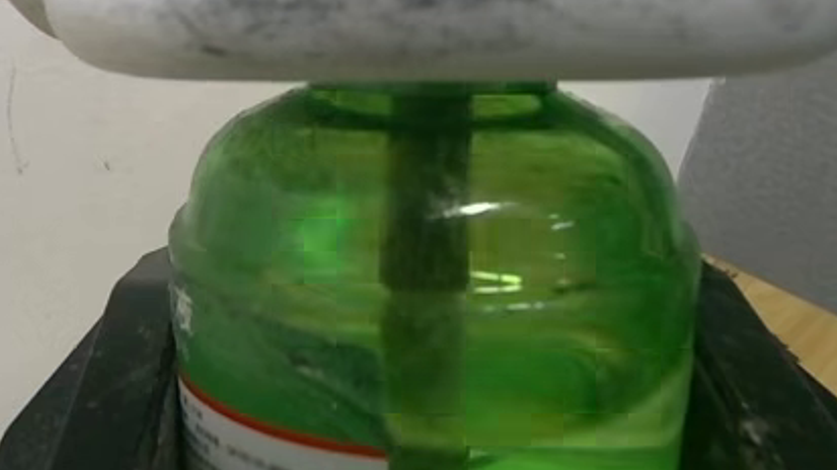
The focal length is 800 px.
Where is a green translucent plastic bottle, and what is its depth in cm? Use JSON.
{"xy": [483, 349], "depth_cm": 5.8}
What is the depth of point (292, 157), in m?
0.062
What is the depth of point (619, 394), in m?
0.061
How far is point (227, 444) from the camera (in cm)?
6.3
